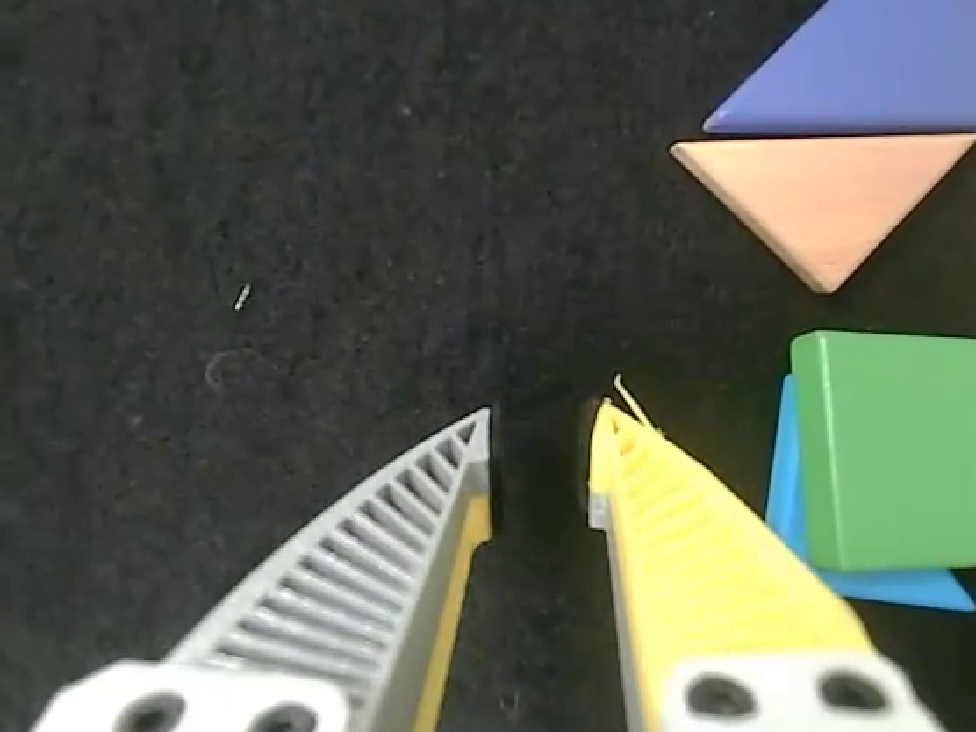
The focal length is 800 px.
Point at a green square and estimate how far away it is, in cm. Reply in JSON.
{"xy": [904, 448], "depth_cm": 12.3}
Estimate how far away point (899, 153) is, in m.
0.125
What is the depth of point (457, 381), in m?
0.134
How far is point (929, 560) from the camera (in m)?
0.121
